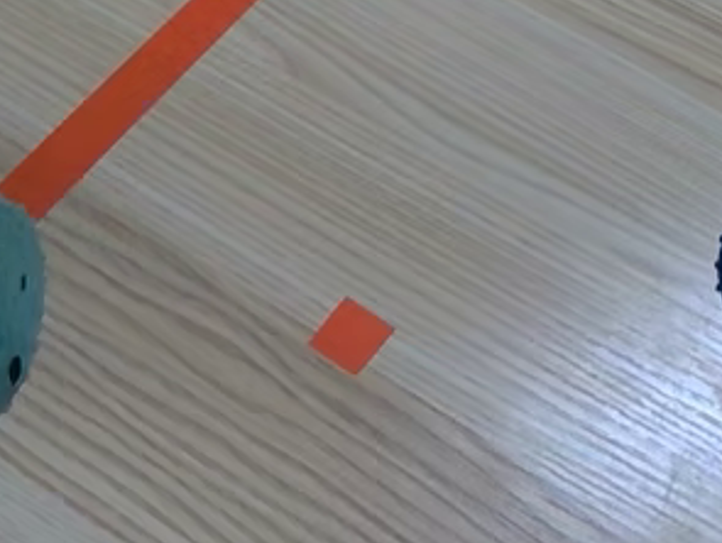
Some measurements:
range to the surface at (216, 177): 0.331 m
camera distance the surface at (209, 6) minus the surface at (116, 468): 0.073 m
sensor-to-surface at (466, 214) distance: 0.325 m
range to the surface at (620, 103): 0.345 m
